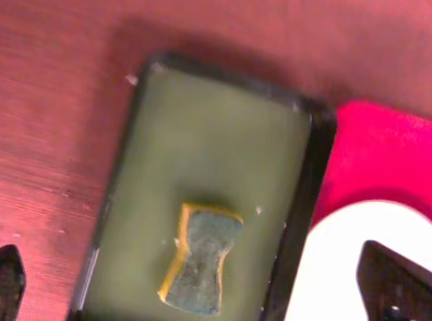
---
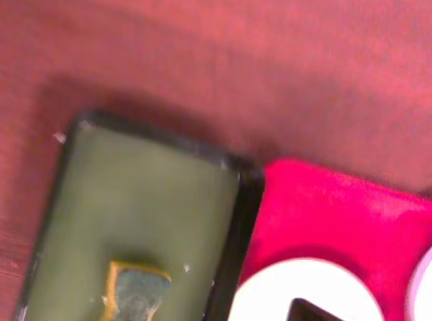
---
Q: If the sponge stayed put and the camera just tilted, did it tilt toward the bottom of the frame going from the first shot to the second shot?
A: No.
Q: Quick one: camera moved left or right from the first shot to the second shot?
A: Right.
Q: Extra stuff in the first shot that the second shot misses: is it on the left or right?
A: Left.
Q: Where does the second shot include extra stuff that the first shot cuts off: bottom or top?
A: Top.
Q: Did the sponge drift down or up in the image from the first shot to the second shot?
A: Down.
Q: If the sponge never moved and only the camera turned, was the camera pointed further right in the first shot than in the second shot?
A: No.
